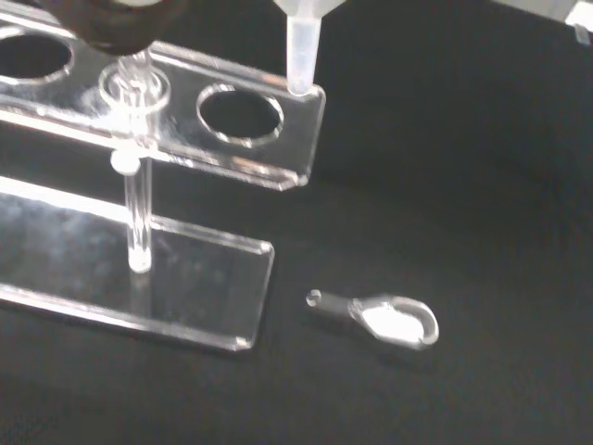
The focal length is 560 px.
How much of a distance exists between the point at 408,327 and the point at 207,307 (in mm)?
162

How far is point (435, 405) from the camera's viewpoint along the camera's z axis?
0.427m

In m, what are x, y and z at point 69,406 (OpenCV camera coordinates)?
(-0.150, 0.120, 0.373)

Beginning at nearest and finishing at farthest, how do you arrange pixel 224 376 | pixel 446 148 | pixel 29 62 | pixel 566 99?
pixel 224 376 < pixel 29 62 < pixel 446 148 < pixel 566 99

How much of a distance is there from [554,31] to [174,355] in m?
0.683

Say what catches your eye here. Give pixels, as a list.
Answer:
- funnel stem (302, 45)
- small clear scoop (384, 317)

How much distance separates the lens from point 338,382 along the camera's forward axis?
42.2cm

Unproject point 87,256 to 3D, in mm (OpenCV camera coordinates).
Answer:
(-163, 25, 439)

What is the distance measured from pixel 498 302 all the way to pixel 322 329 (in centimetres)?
16.4

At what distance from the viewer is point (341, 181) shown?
54.3 cm

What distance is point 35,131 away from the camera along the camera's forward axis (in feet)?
1.637

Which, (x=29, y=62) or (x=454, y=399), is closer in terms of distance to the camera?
(x=454, y=399)

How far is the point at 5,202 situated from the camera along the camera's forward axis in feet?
1.485

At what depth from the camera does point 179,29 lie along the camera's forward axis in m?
0.623

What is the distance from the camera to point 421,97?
0.642m

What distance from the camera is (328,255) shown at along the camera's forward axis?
1.600 feet

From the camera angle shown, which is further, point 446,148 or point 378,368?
point 446,148

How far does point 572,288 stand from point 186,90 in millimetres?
408
